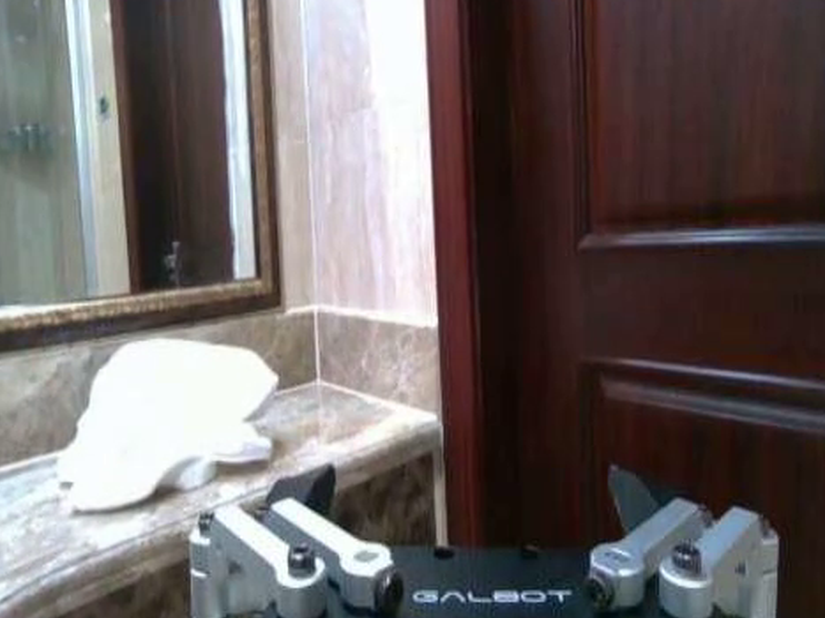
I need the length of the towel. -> Measured along its longest side, the towel is about 28cm.
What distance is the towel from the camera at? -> The z-distance from the camera to the towel is 77cm.
